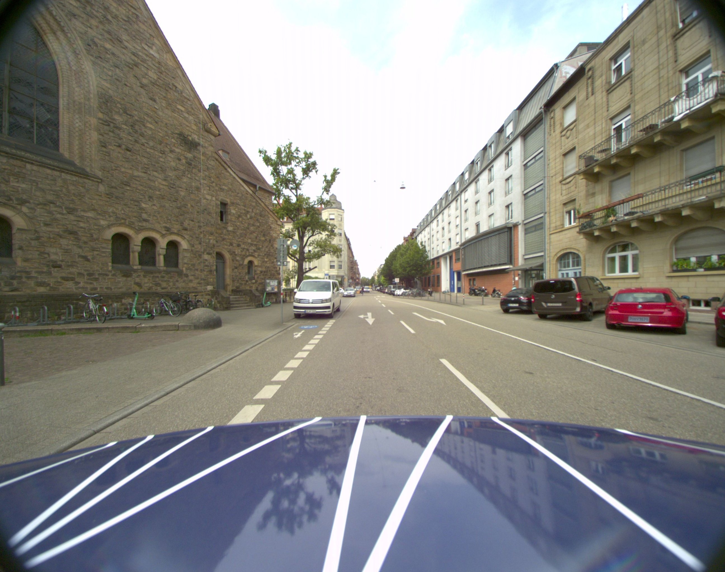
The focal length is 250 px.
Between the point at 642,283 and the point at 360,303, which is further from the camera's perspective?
the point at 360,303

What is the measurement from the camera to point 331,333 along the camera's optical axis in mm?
9123

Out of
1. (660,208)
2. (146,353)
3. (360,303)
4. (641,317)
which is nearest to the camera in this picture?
(146,353)

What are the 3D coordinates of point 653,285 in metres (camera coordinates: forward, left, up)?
(12.53, -14.27, 0.16)

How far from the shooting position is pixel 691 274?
1104cm

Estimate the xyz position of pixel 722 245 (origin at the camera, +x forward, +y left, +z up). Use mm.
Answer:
(10267, -14462, 1744)

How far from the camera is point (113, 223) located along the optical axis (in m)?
11.0

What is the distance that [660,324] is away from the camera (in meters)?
7.57

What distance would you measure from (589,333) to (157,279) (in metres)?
18.5

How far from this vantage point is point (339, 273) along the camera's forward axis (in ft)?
183

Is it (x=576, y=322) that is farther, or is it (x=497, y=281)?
(x=497, y=281)

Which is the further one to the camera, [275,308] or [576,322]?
[275,308]

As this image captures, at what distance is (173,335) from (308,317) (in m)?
6.12

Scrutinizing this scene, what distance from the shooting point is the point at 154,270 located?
12.5 m

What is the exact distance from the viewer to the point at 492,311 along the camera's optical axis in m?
16.7

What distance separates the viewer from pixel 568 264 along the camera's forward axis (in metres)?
19.6

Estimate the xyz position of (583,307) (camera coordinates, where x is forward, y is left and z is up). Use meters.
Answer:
(10.15, -8.76, -0.73)

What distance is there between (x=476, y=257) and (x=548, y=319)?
21094mm

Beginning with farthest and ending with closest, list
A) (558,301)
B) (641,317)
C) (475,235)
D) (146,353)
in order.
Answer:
(475,235) → (558,301) → (641,317) → (146,353)

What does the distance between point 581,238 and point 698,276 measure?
5.47m

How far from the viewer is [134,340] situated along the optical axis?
7.54 metres

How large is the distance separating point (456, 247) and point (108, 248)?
131ft

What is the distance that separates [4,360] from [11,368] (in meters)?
0.80
